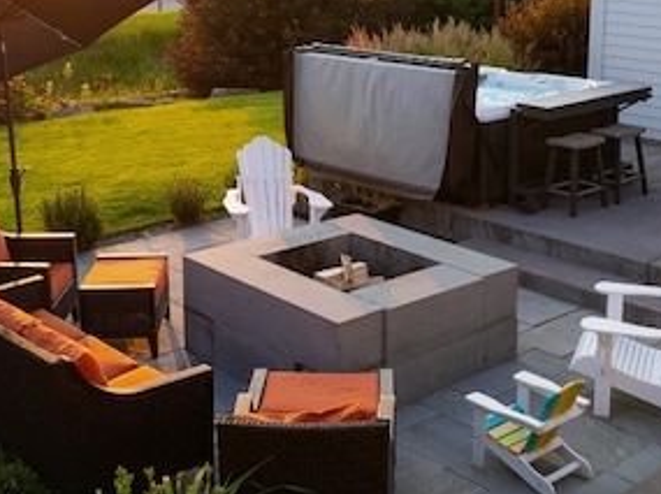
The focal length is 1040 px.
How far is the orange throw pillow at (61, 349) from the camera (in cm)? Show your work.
Edges: (24, 323), (106, 380)
Physical size ≈ 39.6 cm
Apparent size = √((106 − 24)² + (380 − 323)²) = 100 px
Distance = focal length × physical size / apparent size = 1040 × 39.6 / 100 = 411.8 cm
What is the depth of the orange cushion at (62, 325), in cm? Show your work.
Edges: (33, 311), (83, 337)
Physical size ≈ 28.2 cm
Apparent size = √((83 − 33)² + (337 − 311)²) = 56 px
Distance = focal length × physical size / apparent size = 1040 × 28.2 / 56 = 523.7 cm
